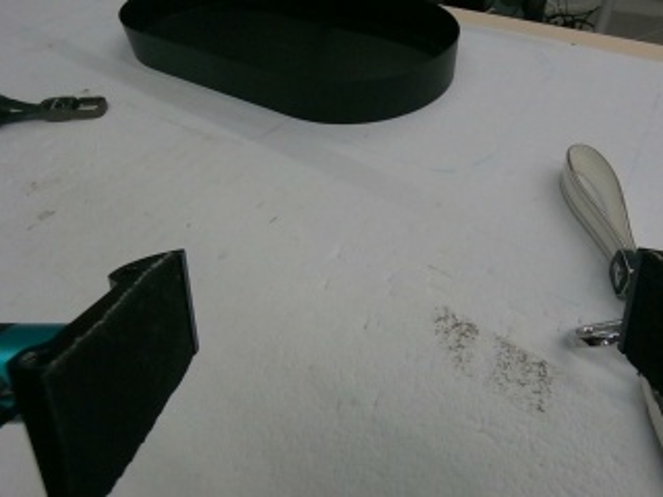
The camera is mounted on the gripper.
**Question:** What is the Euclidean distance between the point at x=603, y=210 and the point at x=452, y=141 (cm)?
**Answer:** ~10cm.

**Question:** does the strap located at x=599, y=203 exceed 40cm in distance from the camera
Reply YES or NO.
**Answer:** NO.

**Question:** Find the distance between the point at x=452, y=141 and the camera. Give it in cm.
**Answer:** ~27cm.

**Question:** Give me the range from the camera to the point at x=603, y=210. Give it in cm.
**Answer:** ~20cm.

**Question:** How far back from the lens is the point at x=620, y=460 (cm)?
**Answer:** ~14cm.

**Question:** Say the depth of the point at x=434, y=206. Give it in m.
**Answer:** ~0.23m.

